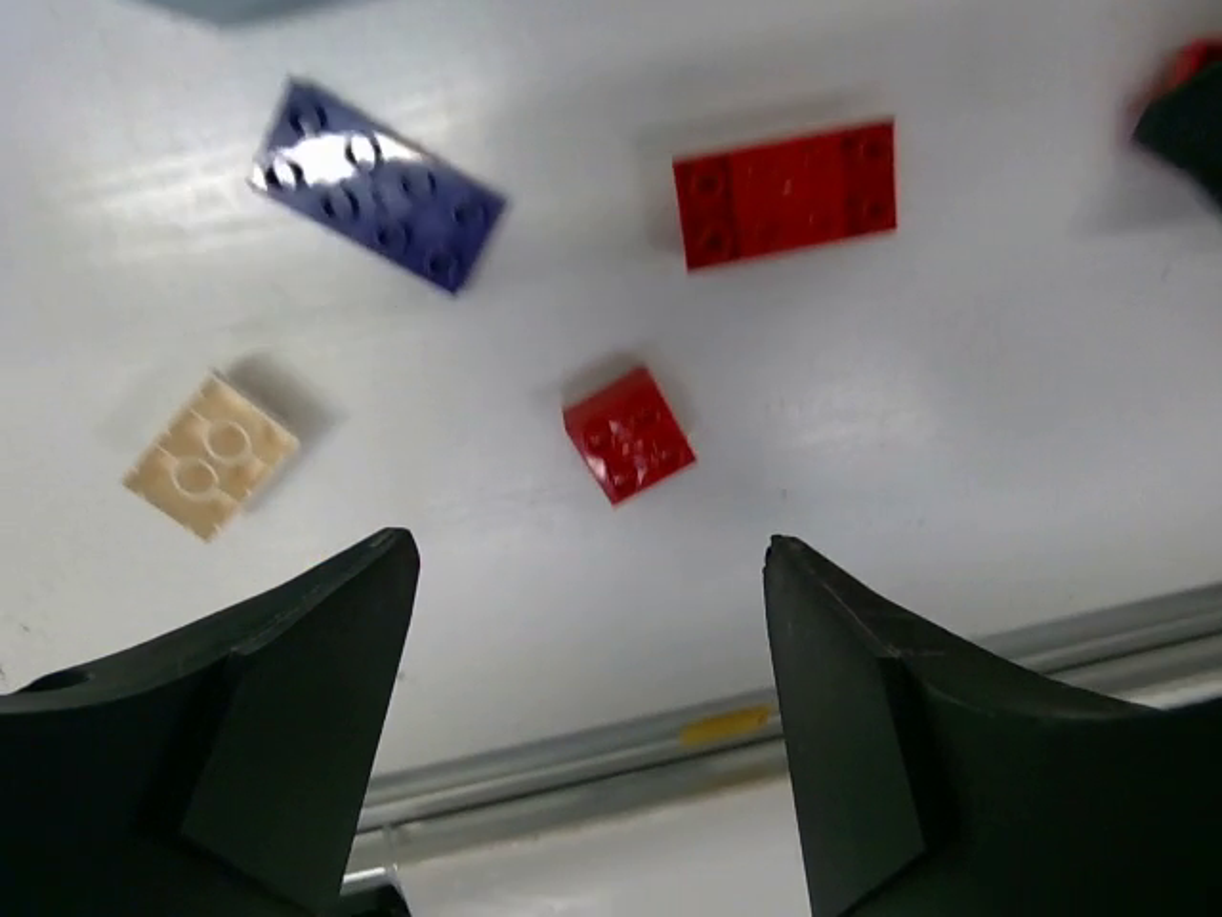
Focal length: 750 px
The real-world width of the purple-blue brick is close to 31 mm.
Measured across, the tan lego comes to 29 mm.
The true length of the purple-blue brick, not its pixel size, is 63 mm.
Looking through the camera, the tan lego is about 219 mm away.
